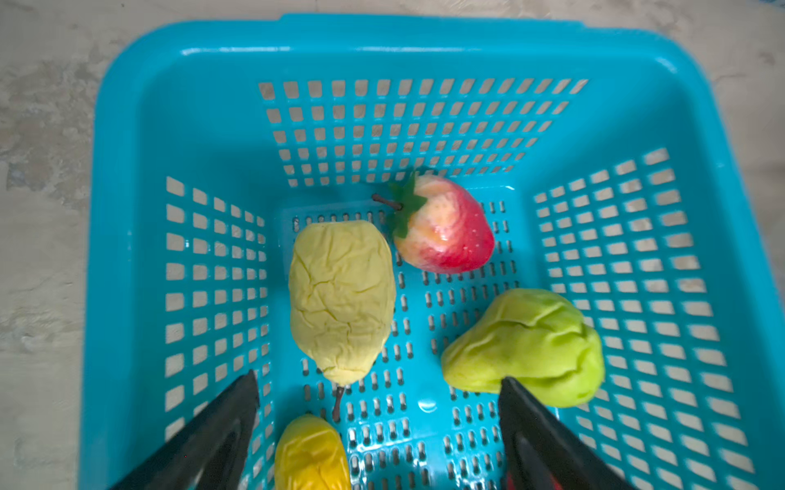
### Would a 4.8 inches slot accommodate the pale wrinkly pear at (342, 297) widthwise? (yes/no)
Yes.

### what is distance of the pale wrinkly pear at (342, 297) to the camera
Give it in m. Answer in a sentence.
The camera sees the pale wrinkly pear at (342, 297) at a depth of 0.138 meters.

